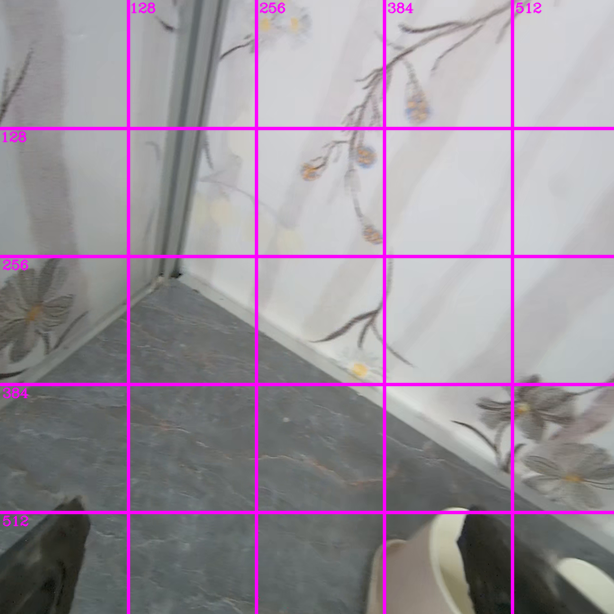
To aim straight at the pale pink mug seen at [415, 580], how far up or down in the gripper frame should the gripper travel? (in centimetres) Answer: 19.8 cm down.
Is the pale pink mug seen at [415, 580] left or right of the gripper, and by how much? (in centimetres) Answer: 10.4 cm right.
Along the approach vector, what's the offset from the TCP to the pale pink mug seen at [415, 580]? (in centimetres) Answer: 9.5 cm.
